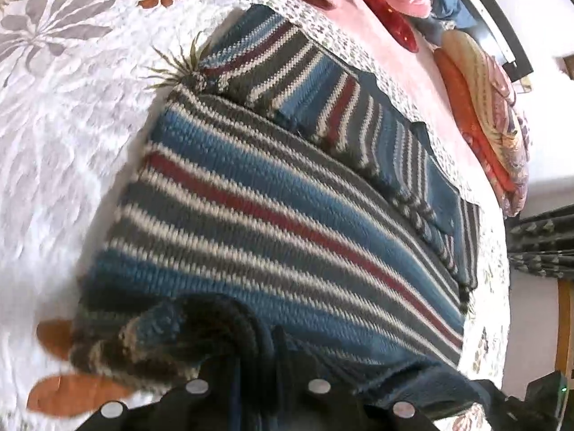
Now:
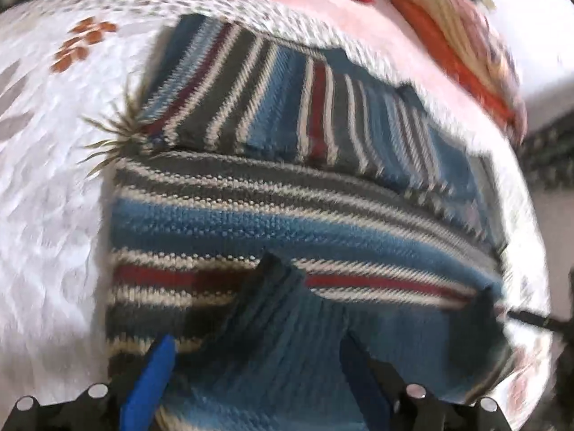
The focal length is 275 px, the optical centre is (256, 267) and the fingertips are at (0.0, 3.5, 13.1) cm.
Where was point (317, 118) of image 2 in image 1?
[337, 115]
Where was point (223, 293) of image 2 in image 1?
[227, 209]
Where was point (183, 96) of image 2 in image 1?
[240, 61]
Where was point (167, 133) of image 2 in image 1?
[221, 80]
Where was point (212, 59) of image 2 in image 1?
[270, 44]
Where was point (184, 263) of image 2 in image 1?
[202, 174]
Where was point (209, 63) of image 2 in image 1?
[266, 46]
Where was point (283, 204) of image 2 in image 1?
[292, 164]
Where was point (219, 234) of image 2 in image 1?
[237, 165]
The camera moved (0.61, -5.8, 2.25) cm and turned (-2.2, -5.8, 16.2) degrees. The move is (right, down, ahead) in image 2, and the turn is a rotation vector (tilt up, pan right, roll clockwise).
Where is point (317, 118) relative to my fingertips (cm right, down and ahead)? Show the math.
In image 1: (337, 115)
Lens distortion: too large to triangulate
Estimated depth ≈ 21.1 cm
Right of the camera ≈ 5.3 cm
Down from the camera ≈ -13.0 cm
Offset = (right, down, depth) - fingertips = (5.3, -13.0, 21.1) - (0.0, 3.5, 13.1) = (5.3, -16.5, 8.0) cm
Is that point where the fingertips would close? no
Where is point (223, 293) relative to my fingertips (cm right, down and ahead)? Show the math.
In image 1: (227, 209)
Lens distortion: small
Without the rotation = (227, 209) rotated by (2.2, 5.8, -16.2) degrees = (238, 205)
Shift in y = 205 - 293 = -88 px
Pixels from centre = 205 - 267 = -62 px
Depth = (focal length × move down - pixels from centre × move ahead) / shift = (275 × (-5.8) - (-62) × 2.25) / (-88) = (-1595 - (-139.5)) / (-88) = -1455.5 / (-88) = 16.5 cm
Right of the camera = (x - centre x) × depth / focal length = (223 - 256) × 16.5 / 275 = -2.0 cm
Down from the camera = (y - centre y) × depth / focal length = (293 - 267) × 16.5 / 275 = 1.6 cm
Offset = (right, down, depth) - fingertips = (-2.0, 1.6, 16.5) - (0.0, 3.5, 13.1) = (-2.0, -1.9, 3.4) cm
Is that point where the fingertips would close? no
